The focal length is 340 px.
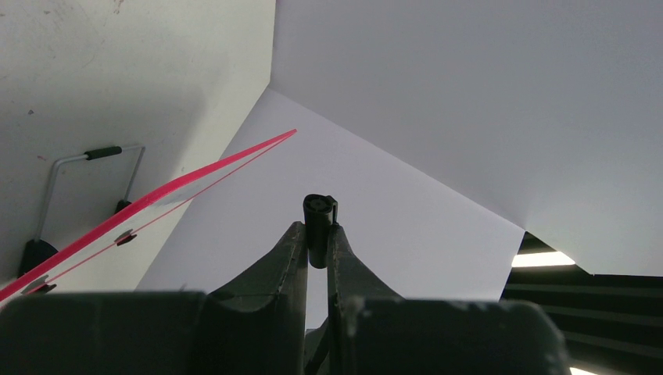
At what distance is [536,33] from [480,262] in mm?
696

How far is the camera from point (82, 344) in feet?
0.101

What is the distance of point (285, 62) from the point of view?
897mm

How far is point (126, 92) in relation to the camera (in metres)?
0.400

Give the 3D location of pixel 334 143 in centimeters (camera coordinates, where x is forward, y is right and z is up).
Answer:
(103.4, 1.4, 14.8)

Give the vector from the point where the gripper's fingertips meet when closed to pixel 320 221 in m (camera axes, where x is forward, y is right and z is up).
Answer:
(-0.015, 0.001, 0.005)

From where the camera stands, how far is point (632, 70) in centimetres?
52.7

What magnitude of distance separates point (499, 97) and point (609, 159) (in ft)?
0.863

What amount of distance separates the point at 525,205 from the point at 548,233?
156mm

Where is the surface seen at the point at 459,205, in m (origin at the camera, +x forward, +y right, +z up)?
(1.064, 0.409, -0.044)

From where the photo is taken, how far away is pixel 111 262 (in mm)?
582

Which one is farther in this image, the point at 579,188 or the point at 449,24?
the point at 579,188

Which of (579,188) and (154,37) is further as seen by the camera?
(579,188)

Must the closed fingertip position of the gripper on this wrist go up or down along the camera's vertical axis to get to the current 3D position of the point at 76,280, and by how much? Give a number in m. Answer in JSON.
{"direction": "down", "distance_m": 0.115}

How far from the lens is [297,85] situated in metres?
0.961

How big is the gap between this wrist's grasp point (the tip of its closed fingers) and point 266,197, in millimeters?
809

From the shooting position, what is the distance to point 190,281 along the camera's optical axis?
83.9 centimetres

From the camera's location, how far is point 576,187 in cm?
80.2

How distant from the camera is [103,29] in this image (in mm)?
321

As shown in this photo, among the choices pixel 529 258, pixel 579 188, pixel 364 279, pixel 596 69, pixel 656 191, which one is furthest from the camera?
pixel 529 258

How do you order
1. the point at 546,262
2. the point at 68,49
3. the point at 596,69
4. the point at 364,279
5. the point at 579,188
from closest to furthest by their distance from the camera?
the point at 364,279 < the point at 68,49 < the point at 596,69 < the point at 579,188 < the point at 546,262

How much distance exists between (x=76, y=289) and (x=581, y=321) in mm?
2462

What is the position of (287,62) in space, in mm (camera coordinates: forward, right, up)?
(895, -112, 342)

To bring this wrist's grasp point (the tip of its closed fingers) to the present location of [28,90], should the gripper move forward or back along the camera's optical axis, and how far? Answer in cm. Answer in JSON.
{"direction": "forward", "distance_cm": 13.0}

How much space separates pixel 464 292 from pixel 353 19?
0.808 meters

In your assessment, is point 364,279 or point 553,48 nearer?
point 364,279

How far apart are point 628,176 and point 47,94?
3.175 ft
